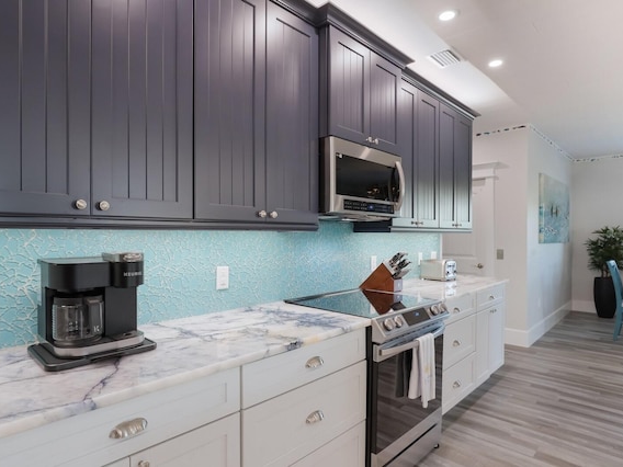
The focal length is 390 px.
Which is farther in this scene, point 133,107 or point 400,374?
point 400,374

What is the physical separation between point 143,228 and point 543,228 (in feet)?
18.1

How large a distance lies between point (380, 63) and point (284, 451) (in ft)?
7.60

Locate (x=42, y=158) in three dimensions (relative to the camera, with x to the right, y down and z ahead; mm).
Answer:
(-832, -232, 1160)

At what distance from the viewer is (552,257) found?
19.3 feet

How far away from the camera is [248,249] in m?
2.18

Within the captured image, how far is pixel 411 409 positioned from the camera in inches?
86.5

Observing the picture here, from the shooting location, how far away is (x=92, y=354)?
1220 millimetres

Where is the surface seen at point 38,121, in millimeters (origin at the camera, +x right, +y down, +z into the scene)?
(-837, -345, 1152)

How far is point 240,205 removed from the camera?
1.76 meters

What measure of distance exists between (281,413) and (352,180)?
53.5 inches

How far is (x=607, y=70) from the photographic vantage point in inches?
126

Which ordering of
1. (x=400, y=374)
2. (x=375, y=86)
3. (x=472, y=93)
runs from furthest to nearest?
1. (x=472, y=93)
2. (x=375, y=86)
3. (x=400, y=374)

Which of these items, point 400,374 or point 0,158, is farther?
point 400,374

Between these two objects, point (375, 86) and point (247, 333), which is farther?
point (375, 86)

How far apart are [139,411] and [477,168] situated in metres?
5.16

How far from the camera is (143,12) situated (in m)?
1.41

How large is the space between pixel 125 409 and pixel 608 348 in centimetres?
570

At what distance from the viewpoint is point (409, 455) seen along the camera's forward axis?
7.26 feet

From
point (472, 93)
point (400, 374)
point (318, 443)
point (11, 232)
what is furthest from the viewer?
point (472, 93)

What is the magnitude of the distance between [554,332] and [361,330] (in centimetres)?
496

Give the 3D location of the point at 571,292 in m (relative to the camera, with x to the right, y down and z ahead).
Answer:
(4.63, 1.05, 7.06)

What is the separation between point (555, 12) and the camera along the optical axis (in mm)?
2340
